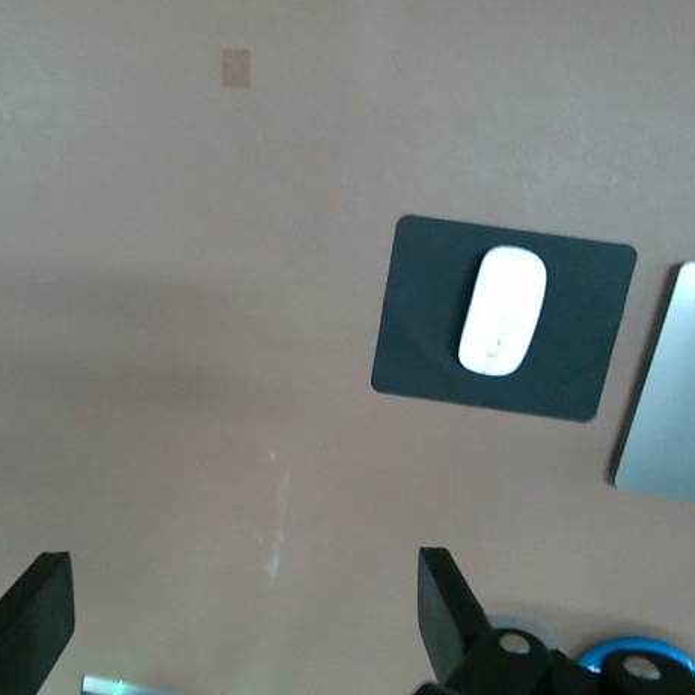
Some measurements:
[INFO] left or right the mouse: right
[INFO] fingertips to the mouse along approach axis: 338mm
